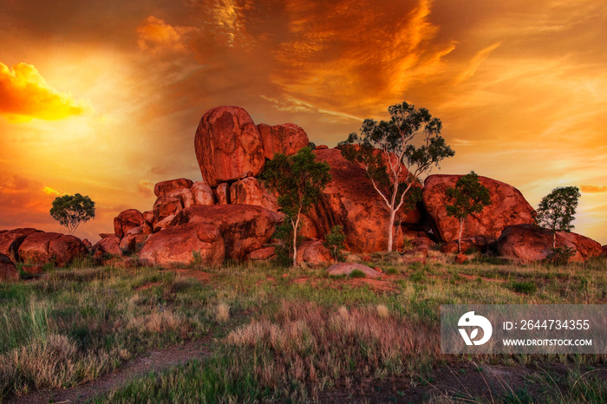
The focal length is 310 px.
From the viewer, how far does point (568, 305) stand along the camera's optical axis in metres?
8.04

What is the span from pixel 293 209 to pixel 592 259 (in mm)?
23375

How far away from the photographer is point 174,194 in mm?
49969

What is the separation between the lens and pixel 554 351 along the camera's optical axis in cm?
539

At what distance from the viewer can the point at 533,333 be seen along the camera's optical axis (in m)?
6.22

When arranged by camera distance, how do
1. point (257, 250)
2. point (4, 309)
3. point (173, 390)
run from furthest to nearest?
point (257, 250) → point (4, 309) → point (173, 390)

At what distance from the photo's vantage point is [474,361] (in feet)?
17.4

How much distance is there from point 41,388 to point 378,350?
5293mm

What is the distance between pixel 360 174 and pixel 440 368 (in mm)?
33853

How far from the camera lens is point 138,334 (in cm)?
685

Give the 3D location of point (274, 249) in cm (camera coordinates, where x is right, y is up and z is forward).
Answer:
(-229, -373, 2448)

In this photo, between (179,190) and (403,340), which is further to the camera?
(179,190)

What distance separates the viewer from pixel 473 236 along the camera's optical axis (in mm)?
33969

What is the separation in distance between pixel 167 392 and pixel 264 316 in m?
3.82

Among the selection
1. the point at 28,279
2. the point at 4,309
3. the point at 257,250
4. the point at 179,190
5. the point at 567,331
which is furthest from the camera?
the point at 179,190

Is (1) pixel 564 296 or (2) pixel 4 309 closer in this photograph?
(2) pixel 4 309

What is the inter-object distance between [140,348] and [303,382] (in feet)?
11.7

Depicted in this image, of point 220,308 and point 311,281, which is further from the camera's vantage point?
point 311,281

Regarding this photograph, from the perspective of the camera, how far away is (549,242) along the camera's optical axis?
80.2 ft

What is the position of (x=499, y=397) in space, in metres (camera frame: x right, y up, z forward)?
(2.52, -2.52, 3.99)

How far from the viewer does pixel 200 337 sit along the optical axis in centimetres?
702

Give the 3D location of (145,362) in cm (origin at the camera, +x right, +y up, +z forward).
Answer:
(-284, -289, 557)

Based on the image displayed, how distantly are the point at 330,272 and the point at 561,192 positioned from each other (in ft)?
61.3
